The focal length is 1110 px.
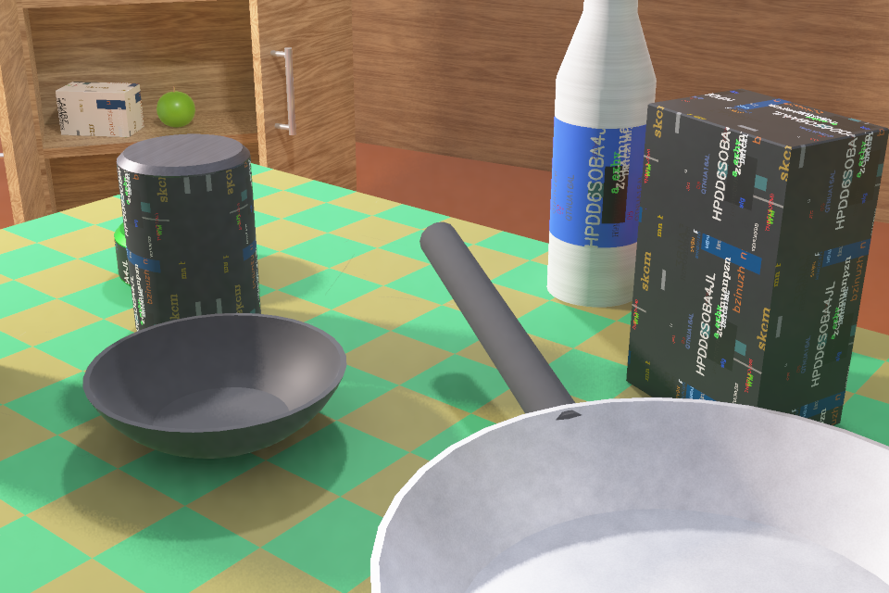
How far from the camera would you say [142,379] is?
57.6 centimetres

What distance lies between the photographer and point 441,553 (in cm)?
43.4

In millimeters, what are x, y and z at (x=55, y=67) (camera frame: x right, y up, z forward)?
(-661, 389, 1891)

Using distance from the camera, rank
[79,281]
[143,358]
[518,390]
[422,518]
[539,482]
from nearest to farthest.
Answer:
[422,518]
[539,482]
[518,390]
[143,358]
[79,281]

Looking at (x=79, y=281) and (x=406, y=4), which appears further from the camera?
(x=406, y=4)

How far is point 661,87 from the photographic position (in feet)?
10.121

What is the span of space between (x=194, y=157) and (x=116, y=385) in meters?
0.137

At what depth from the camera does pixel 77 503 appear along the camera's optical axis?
1.642 ft

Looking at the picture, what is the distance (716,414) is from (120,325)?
365 millimetres

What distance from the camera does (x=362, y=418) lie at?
1.876ft

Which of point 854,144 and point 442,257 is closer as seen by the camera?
point 854,144

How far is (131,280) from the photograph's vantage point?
64.1cm

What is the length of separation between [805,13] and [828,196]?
100.36 inches

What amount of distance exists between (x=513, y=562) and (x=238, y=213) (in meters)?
0.271

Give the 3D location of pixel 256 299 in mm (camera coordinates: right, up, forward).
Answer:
(-111, -2, 658)

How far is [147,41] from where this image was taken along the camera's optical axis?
1920 millimetres

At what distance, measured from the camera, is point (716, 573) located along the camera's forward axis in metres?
0.450

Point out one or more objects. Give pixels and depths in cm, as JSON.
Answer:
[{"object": "box", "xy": [752, 251], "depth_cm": 50.8}, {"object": "bowl", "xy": [215, 383], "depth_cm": 59.4}]
